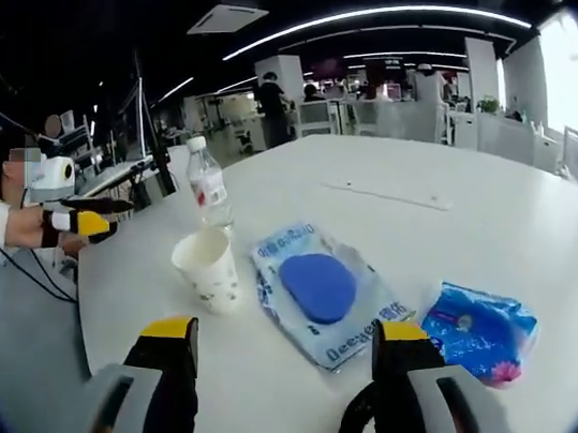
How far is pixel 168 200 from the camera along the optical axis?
62.5 cm

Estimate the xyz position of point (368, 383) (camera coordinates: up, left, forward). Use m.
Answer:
(-0.141, -0.069, 0.145)

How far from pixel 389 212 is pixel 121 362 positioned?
46.9 centimetres

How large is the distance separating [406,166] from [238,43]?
4864 mm

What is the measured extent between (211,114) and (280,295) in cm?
546.7

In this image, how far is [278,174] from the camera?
2.127 ft

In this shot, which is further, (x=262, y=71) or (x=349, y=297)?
(x=262, y=71)

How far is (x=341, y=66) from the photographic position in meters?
2.95

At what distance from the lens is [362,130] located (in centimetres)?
234.8

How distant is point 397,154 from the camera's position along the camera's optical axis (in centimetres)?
67.3

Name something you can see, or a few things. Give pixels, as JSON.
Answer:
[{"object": "air-conditioning vent", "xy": [227, 13]}]

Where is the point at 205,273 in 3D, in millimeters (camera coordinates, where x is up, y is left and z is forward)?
(-54, 79, 199)

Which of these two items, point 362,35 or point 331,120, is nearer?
point 331,120

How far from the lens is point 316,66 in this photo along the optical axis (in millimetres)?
3137

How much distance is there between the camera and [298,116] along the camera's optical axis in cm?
276.0

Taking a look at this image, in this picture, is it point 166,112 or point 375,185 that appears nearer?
point 375,185

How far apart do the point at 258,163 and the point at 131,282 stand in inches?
23.52

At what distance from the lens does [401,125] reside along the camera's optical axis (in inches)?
50.74
